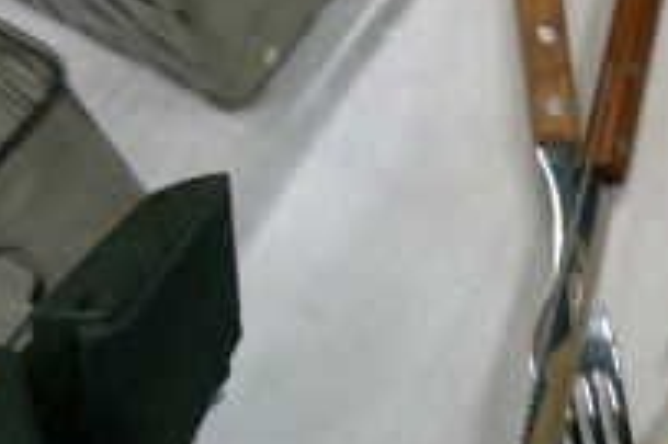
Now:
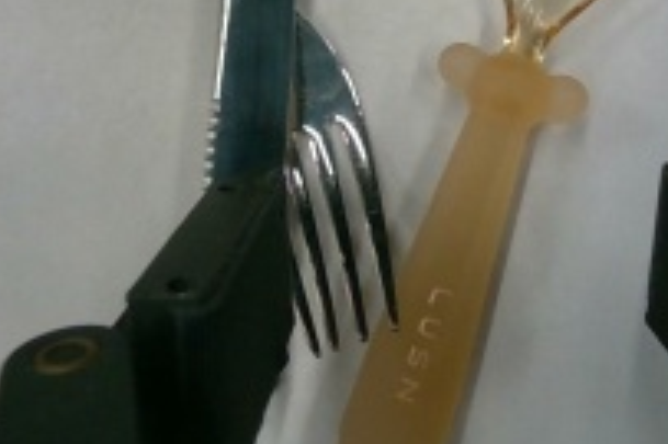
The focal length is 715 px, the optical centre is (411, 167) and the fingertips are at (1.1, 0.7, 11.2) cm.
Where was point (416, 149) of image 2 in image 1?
[652, 410]
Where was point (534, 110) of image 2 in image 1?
out of view
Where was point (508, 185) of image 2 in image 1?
out of view
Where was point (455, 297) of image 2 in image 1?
out of view
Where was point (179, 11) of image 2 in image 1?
[507, 269]
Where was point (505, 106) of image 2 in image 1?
out of view
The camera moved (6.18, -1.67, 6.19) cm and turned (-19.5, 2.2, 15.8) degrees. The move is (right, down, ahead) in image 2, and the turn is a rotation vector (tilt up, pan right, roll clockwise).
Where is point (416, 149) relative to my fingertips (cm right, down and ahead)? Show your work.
Same point in image 1: (652, 410)
Lens distortion: small
With the camera's turn undone = (652, 410) rotated by (19.5, -2.2, -15.8) degrees = (635, 93)
Shift in x = 635 - 416 = 219 px
Pixels from centre = 635 - 411 = 224 px
Depth = (focal length * move right - pixels from centre * move ahead) / shift = (715 * 6.18 - 224 * 6.19) / 219 = (4418.7 - 1386.56) / 219 = 3032.14 / 219 = 13.8 cm
Right of the camera = (x - centre x) * depth / focal length = (416 - 411) * 13.8 / 715 = 0.1 cm
Down from the camera = (y - centre y) * depth / focal length = (149 - 167) * 13.8 / 715 = -0.3 cm
From the fingertips = (right, down, depth) - fingertips = (0.1, -0.3, 13.8) - (1.1, 0.7, 11.2) = (-1.0, -1.0, 2.6) cm
Between the fingers? no
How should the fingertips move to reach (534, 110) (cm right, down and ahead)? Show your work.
Same point in image 1: out of view, so can't triangulate
Estimated depth: about 12.8 cm
Right of the camera = (x - centre x) * depth / focal length = (534 - 411) * 12.8 / 715 = 2.2 cm
Down from the camera = (y - centre y) * depth / focal length = (110 - 167) * 12.8 / 715 = -1.0 cm
From the fingertips = (right, down, depth) - fingertips = (2.2, -1.0, 12.8) - (1.1, 0.7, 11.2) = (1.1, -1.7, 1.6) cm
Between the fingers? no
